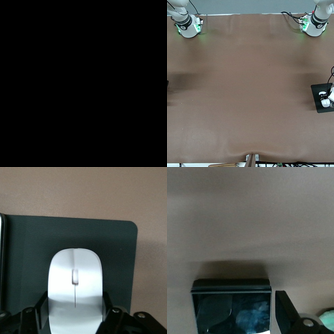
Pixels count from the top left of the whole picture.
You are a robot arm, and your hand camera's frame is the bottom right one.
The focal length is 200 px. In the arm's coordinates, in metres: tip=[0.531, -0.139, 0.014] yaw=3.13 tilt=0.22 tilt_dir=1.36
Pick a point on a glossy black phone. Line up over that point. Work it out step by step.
Glossy black phone: at (232, 317)
Spot straight below the gripper: (218, 287)
Offset right in the picture ≈ 0.011 m
Offset up in the picture ≈ -0.031 m
Picture right, in the arm's axes = (cos(yaw), sin(yaw)) = (cos(3.13), sin(3.13)) = (-1.000, 0.012)
Picture up, in the arm's axes = (-sin(yaw), cos(yaw)) = (-0.012, -1.000)
Move = offset right × picture right + offset up × picture up = 0.011 × (-1.000, 0.012) + (-0.031) × (-0.012, -1.000) = (-0.011, 0.031) m
New position = tip + move = (0.531, -0.139) + (-0.011, 0.031) = (0.520, -0.108) m
Length of the move = √((-0.011)² + 0.031²) = 0.033 m
Lined up before moving (within 0.02 m)? 0.033 ≥ 0.02, so no
